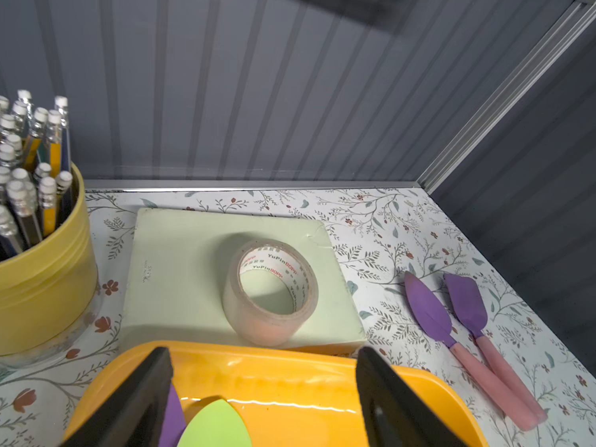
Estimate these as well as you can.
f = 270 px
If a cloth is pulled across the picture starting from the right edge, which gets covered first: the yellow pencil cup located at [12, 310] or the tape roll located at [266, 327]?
The tape roll
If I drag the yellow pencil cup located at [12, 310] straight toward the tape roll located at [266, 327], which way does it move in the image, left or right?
Right
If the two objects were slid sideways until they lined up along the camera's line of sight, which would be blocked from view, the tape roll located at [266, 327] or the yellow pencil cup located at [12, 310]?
The tape roll
